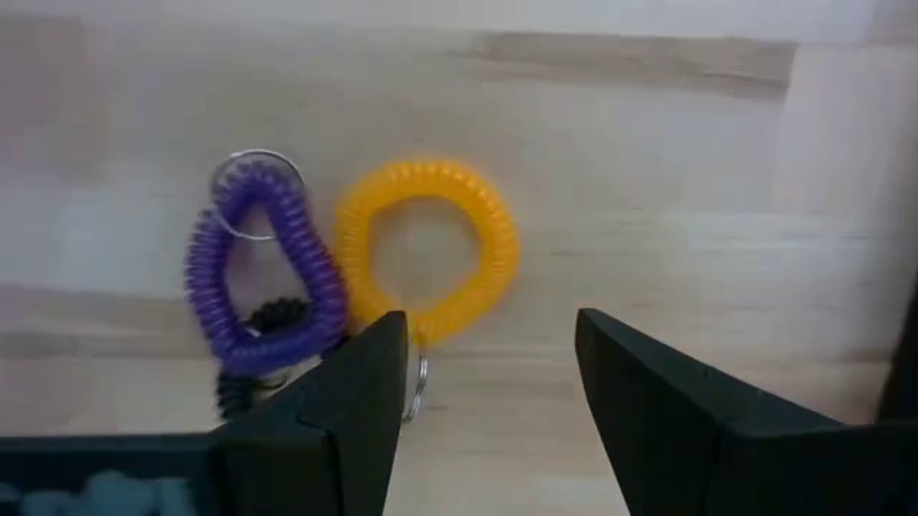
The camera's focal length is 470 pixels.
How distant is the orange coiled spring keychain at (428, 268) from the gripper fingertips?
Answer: 3.3 centimetres.
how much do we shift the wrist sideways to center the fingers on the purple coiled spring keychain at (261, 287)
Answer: Left by 6.7 centimetres.
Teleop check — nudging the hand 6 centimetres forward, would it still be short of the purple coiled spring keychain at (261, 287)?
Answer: No.
